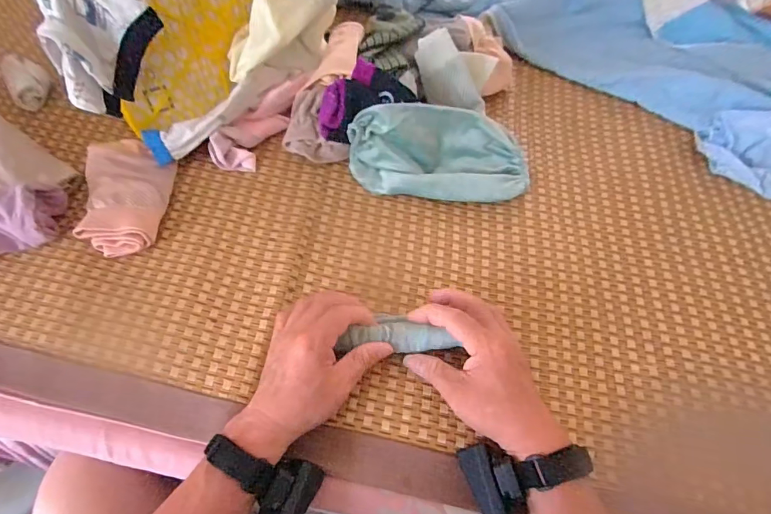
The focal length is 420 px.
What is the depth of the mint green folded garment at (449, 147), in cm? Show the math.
Opposite edges: (349, 146), (527, 164)
Actual span ≈ 22.9 cm
Span in the image = sqrt((527 - 349)^2 + (164 - 146)^2) = 179 px
Distance = focal length * actual span / span in the image = 420 * 22.9 / 179 = 53.7 cm
